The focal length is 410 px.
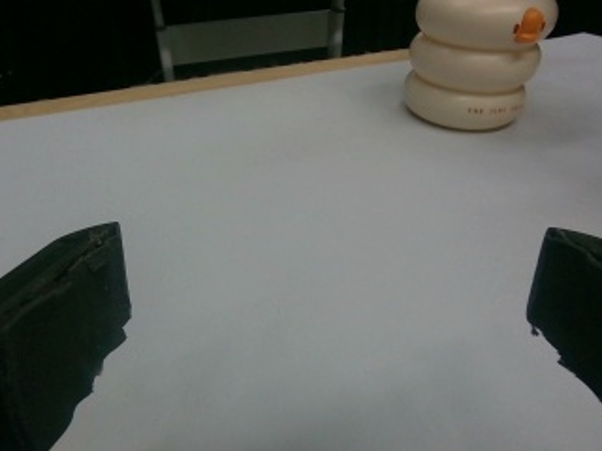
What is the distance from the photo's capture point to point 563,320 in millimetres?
82

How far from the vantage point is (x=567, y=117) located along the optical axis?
14.61 inches

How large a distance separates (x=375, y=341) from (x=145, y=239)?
13.9cm

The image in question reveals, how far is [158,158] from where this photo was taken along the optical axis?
304 millimetres

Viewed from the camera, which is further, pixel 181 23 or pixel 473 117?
pixel 181 23

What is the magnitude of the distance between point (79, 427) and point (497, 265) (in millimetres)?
208

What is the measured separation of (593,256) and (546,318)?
18 mm

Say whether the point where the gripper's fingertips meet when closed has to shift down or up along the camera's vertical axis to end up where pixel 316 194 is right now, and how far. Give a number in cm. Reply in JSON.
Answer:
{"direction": "up", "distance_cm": 2.8}

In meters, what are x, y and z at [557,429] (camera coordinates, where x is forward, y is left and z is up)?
(0.153, -0.095, -0.076)

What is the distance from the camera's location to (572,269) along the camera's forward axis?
3.12 inches

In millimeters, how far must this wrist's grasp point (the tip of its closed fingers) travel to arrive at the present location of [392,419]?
82

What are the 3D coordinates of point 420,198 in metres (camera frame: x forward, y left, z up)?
(0.269, -0.078, 0.018)

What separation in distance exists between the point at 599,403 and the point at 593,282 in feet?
0.404

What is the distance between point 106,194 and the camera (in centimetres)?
26.7

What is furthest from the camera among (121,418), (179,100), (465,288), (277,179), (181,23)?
(181,23)

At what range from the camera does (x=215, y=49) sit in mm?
1718

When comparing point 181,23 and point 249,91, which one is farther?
point 181,23

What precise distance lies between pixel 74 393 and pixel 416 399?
0.431 ft

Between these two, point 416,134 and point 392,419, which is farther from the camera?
point 416,134

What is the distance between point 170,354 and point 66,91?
5.784ft

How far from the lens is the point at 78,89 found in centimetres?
158.6

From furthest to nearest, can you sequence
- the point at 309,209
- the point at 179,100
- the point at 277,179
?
the point at 179,100 > the point at 277,179 > the point at 309,209

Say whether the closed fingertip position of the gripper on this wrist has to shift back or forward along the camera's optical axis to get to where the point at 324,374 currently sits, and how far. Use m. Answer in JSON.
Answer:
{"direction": "forward", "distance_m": 0.055}

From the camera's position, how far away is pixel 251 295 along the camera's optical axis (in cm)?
20.1

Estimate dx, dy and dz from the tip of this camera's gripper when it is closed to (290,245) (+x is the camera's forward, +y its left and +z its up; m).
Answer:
(0.117, 0.012, -0.004)

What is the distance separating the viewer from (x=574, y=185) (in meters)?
0.283

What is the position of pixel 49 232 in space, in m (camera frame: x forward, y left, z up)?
(0.236, 0.148, -0.004)
